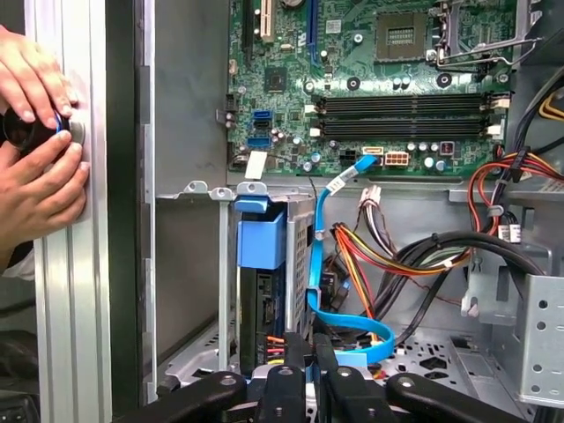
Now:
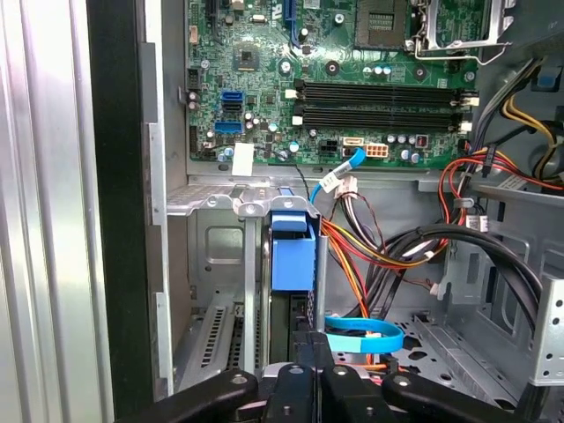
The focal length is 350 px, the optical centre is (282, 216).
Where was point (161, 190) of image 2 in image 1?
[151, 175]
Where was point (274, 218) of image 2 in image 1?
[239, 201]
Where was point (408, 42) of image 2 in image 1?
[430, 52]
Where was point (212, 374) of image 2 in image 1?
[211, 351]
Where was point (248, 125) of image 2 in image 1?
[274, 139]
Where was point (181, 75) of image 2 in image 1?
[222, 100]
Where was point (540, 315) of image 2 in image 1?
[525, 319]
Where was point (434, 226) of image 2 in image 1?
[451, 233]
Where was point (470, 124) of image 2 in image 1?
[498, 127]
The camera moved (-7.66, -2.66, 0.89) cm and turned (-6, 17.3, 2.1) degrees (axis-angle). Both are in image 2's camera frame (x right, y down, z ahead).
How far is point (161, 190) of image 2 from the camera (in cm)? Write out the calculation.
Same point in image 1: (151, 175)
Lens distortion: small
Corrected for the turn = (151, 175) rotated by (6, -17.3, -2.1) degrees = (3, 134)
Disparity in x = 3 − 161 = -158 px
Pixels from centre = 3 − 282 = -279 px
Depth = (focal length × move right − pixels from centre × move ahead) ÷ disparity = (350 × (-7.66) − (-279) × 0.89) ÷ (-158) = (-2681 − (-248.31)) ÷ (-158) = -2432.69 ÷ (-158) = 15.4 cm
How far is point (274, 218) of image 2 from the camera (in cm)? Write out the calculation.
Same point in image 1: (239, 201)
Lens distortion: small
Corrected for the turn = (239, 201) rotated by (6, -17.3, -2.1) degrees = (121, 164)
Disparity in x = 121 − 274 = -153 px
Pixels from centre = 121 − 282 = -161 px
Depth = (focal length × move right − pixels from centre × move ahead) ÷ disparity = (350 × (-7.66) − (-161) × 0.89) ÷ (-153) = (-2681 − (-143.29)) ÷ (-153) = -2537.71 ÷ (-153) = 16.6 cm
